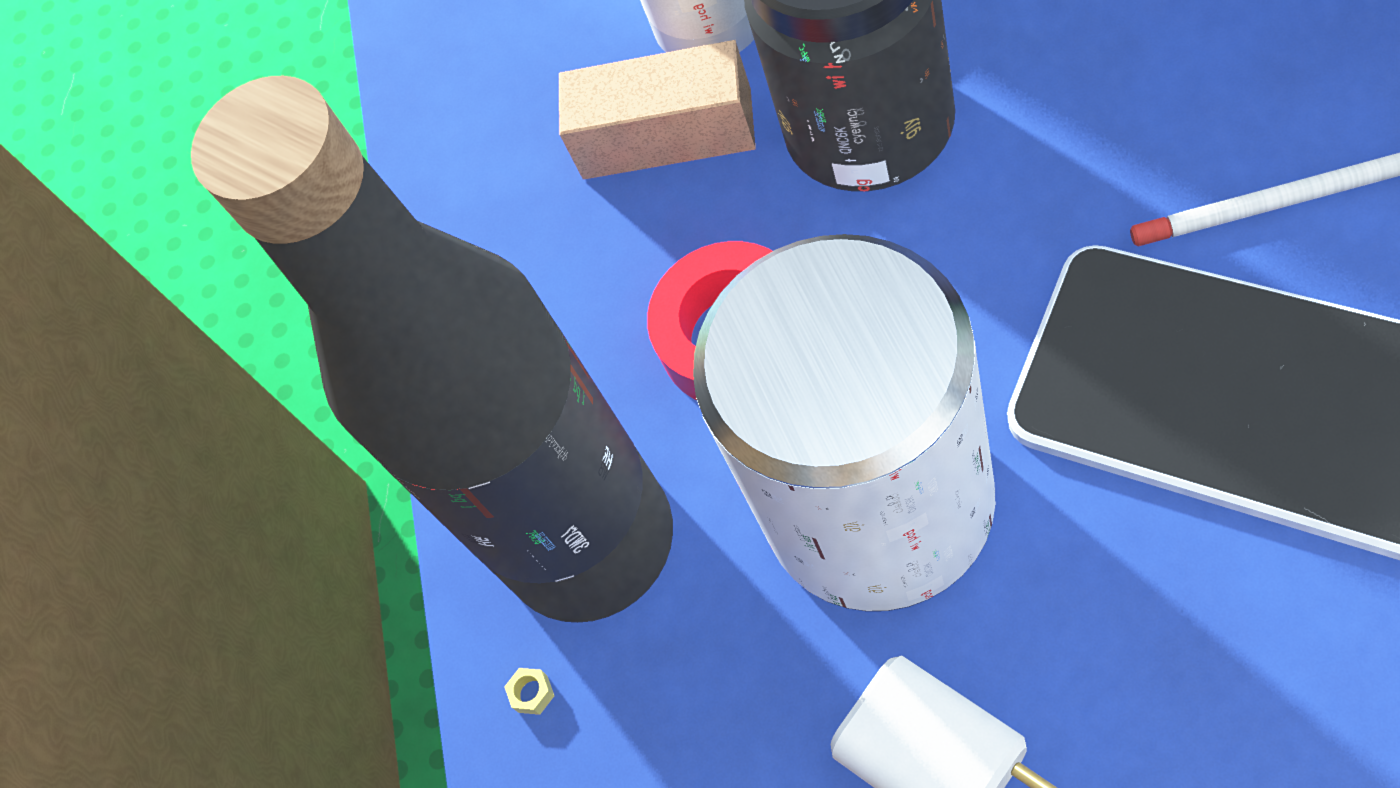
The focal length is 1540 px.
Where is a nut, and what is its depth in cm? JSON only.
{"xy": [521, 682], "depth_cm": 49.2}
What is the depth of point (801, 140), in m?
0.526
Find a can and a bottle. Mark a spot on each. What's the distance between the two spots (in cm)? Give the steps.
Can: at (852, 417), depth ≈ 38.8 cm
Bottle: at (441, 361), depth ≈ 36.2 cm
Offset across the image ≈ 10.0 cm
Depth offset = 38.8 - 36.2 = 2.6 cm
Straight-line distance = √(offset across the image² + depth offset²) = √(10.0² + 2.6²) = 10.3 cm
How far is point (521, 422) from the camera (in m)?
0.386
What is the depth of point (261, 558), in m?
1.005
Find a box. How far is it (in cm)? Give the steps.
Position in the image: (656, 110)
Opposite edges: (559, 127), (750, 93)
Span in the image = √((750 - 559)² + (127 - 93)²) = 194 px
Real span ≈ 6.9 cm
Distance = focal length · real span / span in the image = 1540 · 6.9 / 194 = 54.8 cm
